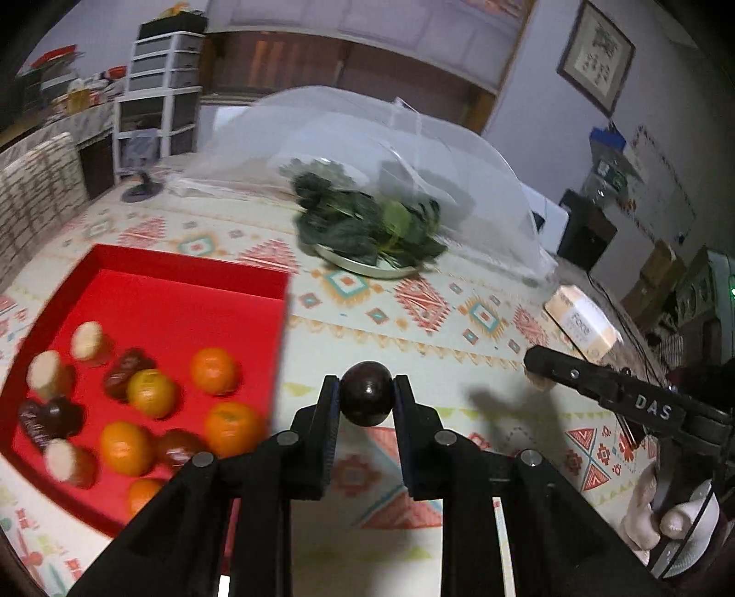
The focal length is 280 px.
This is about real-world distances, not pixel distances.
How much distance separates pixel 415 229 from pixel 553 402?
27.0 cm

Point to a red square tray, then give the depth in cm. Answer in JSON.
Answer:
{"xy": [152, 294], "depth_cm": 21.3}

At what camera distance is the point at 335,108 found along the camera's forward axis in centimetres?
40.8

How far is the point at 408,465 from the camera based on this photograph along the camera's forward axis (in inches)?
2.94

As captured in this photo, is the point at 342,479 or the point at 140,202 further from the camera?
the point at 140,202

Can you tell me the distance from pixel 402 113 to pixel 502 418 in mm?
501

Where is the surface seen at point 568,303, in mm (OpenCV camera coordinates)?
(331, -11, 377)

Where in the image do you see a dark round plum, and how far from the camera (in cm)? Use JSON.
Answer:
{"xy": [366, 399], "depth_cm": 11.2}

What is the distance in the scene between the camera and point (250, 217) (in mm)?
355

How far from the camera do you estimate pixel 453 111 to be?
3.855ft

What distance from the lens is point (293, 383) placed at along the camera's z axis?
8.19 inches

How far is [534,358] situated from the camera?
15.6 centimetres

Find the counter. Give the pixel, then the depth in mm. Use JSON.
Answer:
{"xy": [413, 321], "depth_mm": 301}

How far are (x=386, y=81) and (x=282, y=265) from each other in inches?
53.55

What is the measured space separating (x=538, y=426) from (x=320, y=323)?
25.1cm

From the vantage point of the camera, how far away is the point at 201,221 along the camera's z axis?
0.320m

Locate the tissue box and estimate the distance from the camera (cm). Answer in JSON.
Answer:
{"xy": [581, 321], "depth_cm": 35.9}

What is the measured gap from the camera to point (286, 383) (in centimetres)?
20.6

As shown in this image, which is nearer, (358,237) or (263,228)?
(358,237)

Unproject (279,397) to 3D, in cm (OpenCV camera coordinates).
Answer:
(-6.4, 6.5, 19.6)

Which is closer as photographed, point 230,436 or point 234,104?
point 230,436
